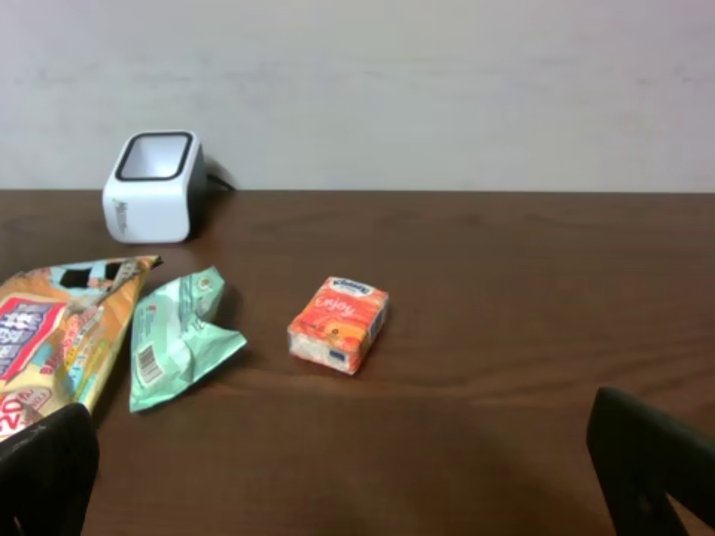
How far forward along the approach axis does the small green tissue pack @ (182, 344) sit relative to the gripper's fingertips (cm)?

18.8

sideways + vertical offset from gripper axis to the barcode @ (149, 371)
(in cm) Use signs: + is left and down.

11.8, 11.9

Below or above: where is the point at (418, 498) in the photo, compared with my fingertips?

below

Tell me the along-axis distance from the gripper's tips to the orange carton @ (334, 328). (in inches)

8.4

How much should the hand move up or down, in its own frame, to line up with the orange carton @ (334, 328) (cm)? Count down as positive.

10.6

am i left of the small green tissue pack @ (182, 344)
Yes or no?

no

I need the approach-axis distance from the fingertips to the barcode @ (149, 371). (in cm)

18.1

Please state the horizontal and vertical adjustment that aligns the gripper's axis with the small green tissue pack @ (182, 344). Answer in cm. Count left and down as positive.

9.7, 10.4

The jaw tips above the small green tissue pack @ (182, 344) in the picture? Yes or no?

no

